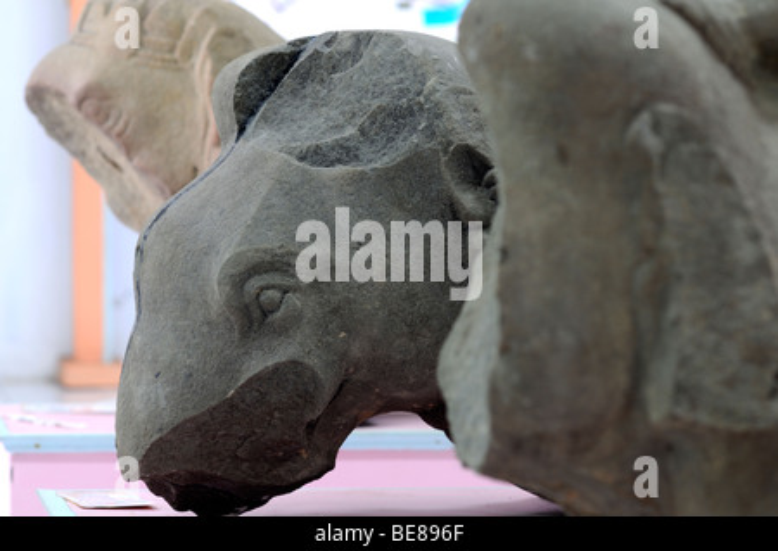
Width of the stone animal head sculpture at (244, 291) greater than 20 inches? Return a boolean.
False
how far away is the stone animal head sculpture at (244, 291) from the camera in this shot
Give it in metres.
1.971 metres
